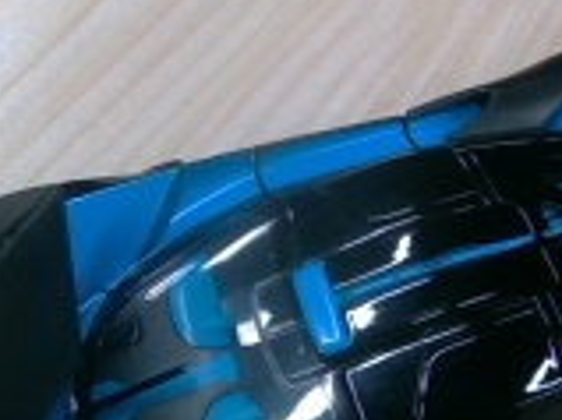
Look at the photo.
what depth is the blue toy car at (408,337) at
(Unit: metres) 0.08 metres, roughly.
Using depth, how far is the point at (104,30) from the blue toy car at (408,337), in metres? About 0.11 metres, straight-line.
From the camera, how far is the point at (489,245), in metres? It's about 0.09 metres away.
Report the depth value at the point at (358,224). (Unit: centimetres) Maybe 9 centimetres.
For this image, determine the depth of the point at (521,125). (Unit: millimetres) I'd estimate 102 millimetres.
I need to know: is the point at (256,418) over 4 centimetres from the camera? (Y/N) Y
